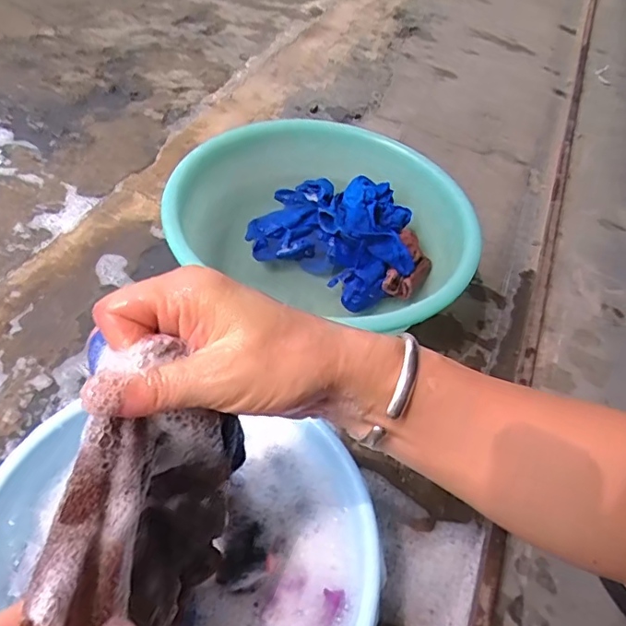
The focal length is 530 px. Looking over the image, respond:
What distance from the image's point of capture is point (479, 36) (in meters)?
1.267

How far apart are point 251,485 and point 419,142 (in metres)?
0.739

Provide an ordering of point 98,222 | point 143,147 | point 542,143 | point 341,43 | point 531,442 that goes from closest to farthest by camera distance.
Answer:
point 531,442, point 98,222, point 143,147, point 542,143, point 341,43

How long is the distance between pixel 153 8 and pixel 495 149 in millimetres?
837

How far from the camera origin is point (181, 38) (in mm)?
1088

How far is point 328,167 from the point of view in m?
0.739

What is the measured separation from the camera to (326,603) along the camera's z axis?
384 mm

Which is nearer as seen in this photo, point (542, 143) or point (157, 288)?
point (157, 288)

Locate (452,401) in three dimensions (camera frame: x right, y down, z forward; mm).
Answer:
(68, 43, 258)

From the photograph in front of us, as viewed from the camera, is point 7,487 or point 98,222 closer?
point 7,487

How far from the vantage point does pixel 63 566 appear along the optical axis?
236 millimetres

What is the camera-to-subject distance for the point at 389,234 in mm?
636

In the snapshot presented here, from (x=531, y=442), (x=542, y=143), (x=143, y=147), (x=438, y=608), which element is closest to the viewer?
(x=531, y=442)

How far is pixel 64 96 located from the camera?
921mm

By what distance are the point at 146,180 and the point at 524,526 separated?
677 millimetres

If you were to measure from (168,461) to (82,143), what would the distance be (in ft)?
2.353

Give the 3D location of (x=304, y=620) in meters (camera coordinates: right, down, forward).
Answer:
(-0.006, 0.223, 0.391)

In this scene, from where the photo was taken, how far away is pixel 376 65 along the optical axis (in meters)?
1.108

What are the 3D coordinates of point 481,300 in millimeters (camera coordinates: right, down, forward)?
(230, -18, 718)

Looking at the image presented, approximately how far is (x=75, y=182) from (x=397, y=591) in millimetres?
665

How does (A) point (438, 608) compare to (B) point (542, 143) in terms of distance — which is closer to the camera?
(A) point (438, 608)

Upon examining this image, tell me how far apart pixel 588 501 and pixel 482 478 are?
0.173 ft

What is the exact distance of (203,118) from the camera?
89.4 cm
